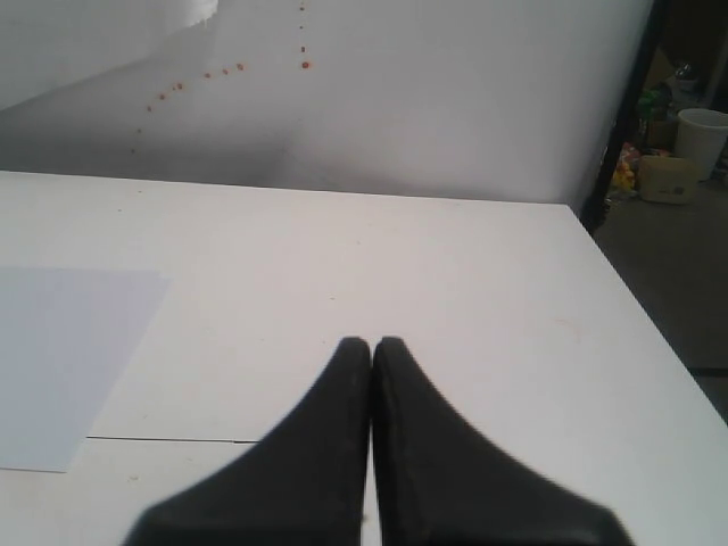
**Question:** What is the distance between the camera and the paper @ x=74, y=324 in mm? A rough figure will do. Spell it out.
**Answer:** Four hundred fifty-seven millimetres.

**Question:** Could you tell me how far to the left or right the paper @ x=74, y=324 is from the fingers in mm? A rough figure will do. Spell it out.
**Answer:** Left two hundred thirty-two millimetres.

